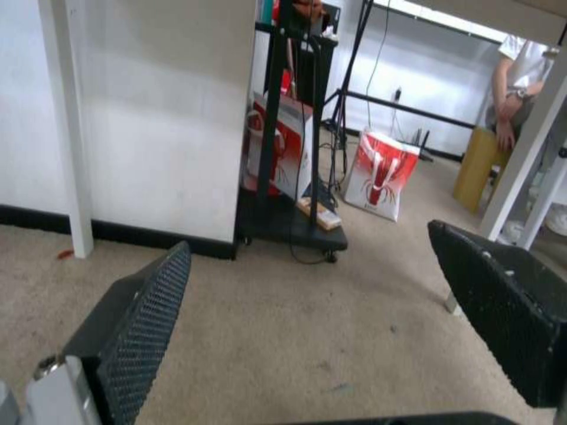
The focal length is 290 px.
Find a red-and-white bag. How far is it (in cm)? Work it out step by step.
Position in the image: (381, 174)
Opposite edges: (352, 164), (406, 184)
Size in pixels = sqrt((406 - 352)^2 + (184 - 164)^2) = 58 px
True size: about 27.0 cm
Distance from the camera = focal length * true size / size in pixels = 290 * 27.0 / 58 = 135.0 cm
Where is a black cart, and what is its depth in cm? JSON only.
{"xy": [290, 218], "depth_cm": 107.3}
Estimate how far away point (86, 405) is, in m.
0.062
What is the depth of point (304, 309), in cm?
83.9
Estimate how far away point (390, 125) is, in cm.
284.6
